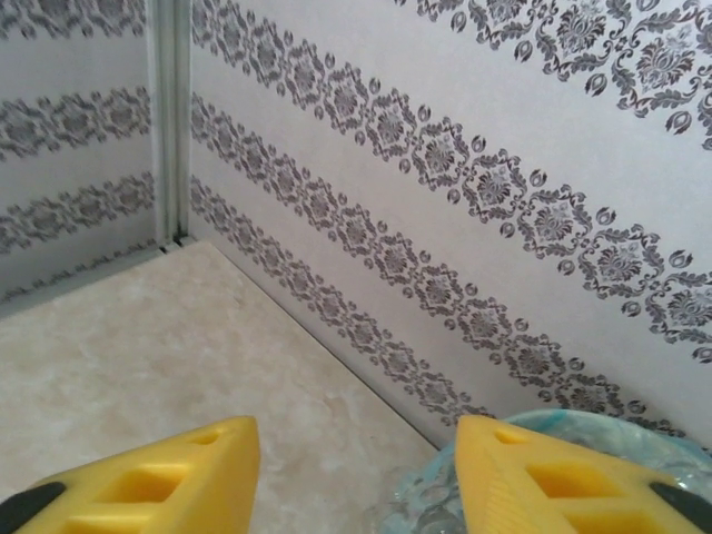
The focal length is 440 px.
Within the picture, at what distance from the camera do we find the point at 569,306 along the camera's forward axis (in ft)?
1.285

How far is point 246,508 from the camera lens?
8.5cm

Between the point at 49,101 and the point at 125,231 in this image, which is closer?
the point at 49,101

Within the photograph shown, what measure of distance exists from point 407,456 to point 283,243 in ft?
1.071

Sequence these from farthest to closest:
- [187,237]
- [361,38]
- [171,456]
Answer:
1. [187,237]
2. [361,38]
3. [171,456]

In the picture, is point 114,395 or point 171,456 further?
point 114,395

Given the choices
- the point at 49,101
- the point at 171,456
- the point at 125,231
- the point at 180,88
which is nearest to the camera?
the point at 171,456

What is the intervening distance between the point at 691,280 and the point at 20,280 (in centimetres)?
78.2

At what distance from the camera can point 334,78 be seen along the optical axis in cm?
45.0

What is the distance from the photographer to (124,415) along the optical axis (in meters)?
0.497

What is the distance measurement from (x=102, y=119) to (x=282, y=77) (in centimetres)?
26.1

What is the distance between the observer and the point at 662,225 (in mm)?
321

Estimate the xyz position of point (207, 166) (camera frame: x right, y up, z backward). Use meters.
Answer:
(-0.223, 0.158, -0.653)

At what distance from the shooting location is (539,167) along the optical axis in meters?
0.360

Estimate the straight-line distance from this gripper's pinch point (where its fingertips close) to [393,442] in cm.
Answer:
50.1

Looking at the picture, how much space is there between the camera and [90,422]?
0.482 meters

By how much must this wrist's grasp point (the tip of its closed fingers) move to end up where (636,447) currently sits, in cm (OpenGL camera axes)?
(18.3, -8.0, -19.0)

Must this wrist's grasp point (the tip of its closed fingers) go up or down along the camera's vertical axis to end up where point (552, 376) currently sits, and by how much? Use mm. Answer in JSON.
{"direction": "down", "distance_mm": 68}

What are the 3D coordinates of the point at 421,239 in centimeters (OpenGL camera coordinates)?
(6.9, 3.4, -46.5)

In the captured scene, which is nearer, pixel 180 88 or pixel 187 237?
pixel 180 88

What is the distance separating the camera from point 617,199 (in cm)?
33.3

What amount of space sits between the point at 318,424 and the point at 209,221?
0.371 meters

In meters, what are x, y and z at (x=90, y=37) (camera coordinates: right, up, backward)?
(-0.307, 0.272, -0.501)

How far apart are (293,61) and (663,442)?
18.62 inches

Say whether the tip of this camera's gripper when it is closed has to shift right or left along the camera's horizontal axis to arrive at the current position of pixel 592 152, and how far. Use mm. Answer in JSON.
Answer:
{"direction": "right", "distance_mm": 179}

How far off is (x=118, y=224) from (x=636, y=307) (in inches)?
27.44

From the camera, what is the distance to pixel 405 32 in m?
0.384
